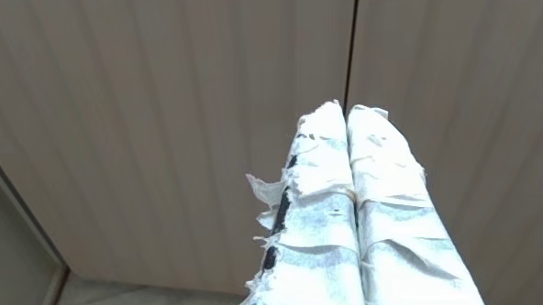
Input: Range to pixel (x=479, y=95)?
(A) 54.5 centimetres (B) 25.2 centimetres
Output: (A)
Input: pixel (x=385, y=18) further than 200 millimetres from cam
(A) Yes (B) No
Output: (A)
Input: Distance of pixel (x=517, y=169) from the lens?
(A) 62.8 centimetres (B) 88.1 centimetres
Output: (A)
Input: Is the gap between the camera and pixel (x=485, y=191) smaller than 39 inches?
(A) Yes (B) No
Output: (A)
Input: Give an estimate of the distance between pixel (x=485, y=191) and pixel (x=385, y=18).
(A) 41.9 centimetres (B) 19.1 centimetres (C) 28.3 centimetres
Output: (C)
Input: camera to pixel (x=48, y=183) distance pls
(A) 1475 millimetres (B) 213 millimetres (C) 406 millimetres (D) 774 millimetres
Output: (D)
